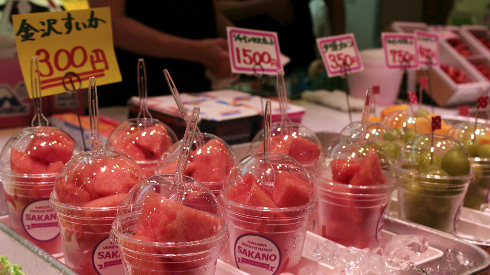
How wide does the small fruit cup at x=170, y=228 measure in cm? Don't use digits.

ten centimetres

length the plastic cup at x=271, y=222 please
(Unit: cm) Don't use digits.

twelve centimetres

With the gripper opened to 20 centimetres, will the plastic cup at x=271, y=222 fit between the fingers? Reply YES or NO.

YES

